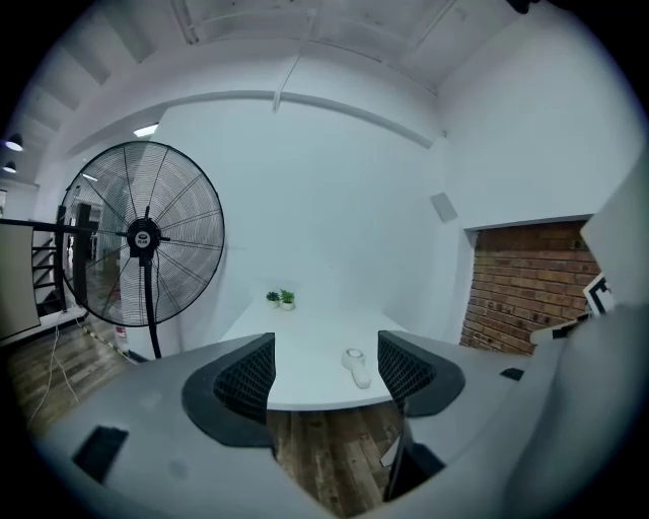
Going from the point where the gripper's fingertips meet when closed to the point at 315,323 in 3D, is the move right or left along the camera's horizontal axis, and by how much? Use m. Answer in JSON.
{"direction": "left", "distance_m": 0.056}

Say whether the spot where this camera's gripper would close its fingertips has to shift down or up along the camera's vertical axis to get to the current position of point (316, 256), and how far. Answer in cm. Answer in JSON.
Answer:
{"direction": "up", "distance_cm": 7.1}

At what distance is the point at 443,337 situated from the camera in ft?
2.730

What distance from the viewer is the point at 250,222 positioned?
2.421 ft

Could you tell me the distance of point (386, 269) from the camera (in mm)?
890

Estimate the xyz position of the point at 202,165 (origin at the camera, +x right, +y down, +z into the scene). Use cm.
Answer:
(-72.5, -55.2, 66.0)

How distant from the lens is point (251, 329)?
48.8 centimetres

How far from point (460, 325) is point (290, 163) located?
1.555 metres

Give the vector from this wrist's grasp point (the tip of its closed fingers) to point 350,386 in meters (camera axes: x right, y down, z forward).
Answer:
(0.048, 0.249, 0.192)

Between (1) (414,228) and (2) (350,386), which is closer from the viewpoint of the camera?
(2) (350,386)

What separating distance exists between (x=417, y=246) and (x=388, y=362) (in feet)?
3.397

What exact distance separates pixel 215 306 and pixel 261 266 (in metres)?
0.353

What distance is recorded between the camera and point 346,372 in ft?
1.162

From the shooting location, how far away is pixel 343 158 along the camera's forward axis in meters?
0.814

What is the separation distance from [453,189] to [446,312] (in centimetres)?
85.8

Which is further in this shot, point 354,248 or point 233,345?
point 354,248

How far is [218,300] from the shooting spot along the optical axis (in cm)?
71.6

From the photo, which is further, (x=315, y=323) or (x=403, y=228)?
(x=403, y=228)

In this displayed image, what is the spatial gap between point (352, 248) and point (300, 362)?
62.3 centimetres

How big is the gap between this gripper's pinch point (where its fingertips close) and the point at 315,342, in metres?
0.450

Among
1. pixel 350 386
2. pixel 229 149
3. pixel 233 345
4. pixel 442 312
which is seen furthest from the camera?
pixel 442 312

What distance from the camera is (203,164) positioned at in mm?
660

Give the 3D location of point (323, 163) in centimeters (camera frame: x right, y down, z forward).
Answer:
(-1.7, -55.7, 79.5)

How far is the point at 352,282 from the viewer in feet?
2.794

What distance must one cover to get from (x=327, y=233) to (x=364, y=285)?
36.6cm

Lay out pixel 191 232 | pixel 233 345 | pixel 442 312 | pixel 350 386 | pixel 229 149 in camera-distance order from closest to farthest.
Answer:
pixel 233 345 < pixel 350 386 < pixel 191 232 < pixel 229 149 < pixel 442 312

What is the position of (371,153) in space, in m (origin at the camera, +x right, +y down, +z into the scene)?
(0.287, -0.687, 0.846)
